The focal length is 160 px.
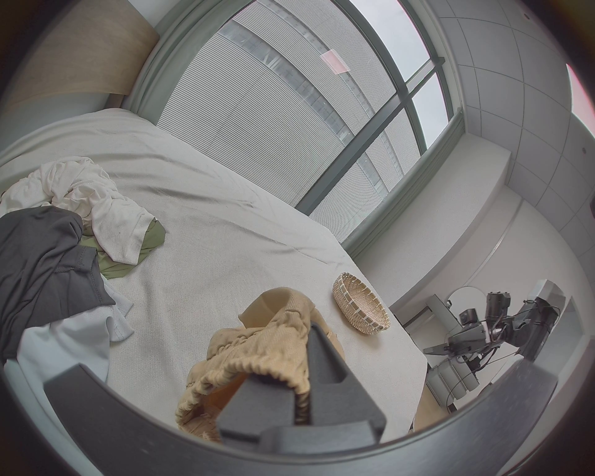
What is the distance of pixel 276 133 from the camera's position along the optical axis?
3.437ft

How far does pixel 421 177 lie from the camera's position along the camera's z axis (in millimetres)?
1617

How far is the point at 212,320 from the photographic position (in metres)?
0.228

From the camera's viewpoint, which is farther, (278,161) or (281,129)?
(278,161)

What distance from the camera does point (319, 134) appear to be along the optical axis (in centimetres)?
117.1

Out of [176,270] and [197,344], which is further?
[176,270]

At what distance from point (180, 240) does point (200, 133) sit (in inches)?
37.70

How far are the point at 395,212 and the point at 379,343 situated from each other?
1736 mm

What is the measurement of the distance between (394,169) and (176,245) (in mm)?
2000

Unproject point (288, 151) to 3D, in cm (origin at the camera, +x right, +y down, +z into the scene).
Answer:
(-6.5, -68.4, 117.5)

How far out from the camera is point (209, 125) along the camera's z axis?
832 mm

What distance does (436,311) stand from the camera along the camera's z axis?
1.558 meters

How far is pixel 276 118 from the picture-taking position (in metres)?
0.980

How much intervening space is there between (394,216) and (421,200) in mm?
445

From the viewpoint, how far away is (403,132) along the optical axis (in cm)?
132.3

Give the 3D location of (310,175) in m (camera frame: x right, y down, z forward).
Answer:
(0.117, -0.565, 1.379)

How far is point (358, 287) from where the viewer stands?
2.246 ft

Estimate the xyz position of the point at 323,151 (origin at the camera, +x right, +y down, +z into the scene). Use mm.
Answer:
(227, -757, 1282)

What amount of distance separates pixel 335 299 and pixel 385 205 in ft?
5.040

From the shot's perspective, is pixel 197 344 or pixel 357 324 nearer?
pixel 197 344

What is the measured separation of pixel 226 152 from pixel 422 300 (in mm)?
2895

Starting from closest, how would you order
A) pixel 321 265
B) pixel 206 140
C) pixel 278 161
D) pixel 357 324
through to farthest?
pixel 357 324
pixel 321 265
pixel 206 140
pixel 278 161

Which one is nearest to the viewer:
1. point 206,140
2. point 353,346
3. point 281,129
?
point 353,346
